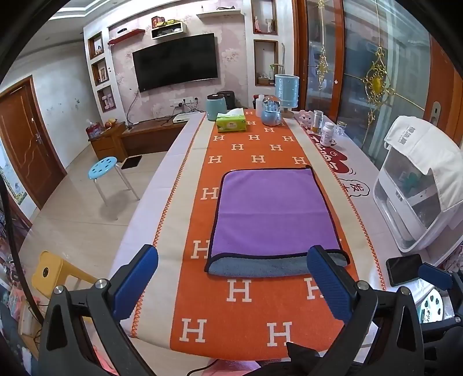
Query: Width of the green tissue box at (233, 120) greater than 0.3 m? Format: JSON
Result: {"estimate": false}
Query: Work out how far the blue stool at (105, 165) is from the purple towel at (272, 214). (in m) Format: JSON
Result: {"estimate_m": 1.500}
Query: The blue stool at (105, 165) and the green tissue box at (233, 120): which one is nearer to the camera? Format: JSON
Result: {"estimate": "green tissue box"}
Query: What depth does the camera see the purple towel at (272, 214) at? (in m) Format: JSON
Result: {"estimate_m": 0.424}
